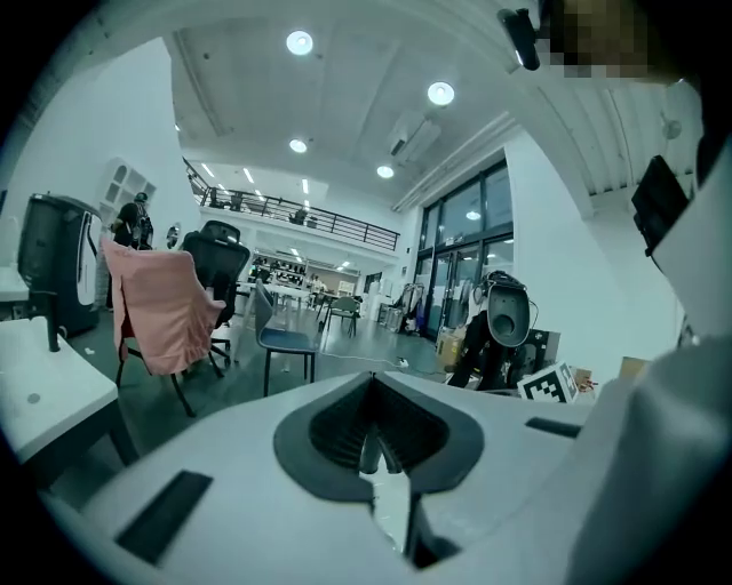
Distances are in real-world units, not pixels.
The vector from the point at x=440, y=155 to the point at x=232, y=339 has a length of 638 cm.
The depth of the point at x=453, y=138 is 345 cm.
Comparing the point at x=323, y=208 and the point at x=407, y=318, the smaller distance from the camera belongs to the point at x=407, y=318.
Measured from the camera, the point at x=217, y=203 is 462 cm away.
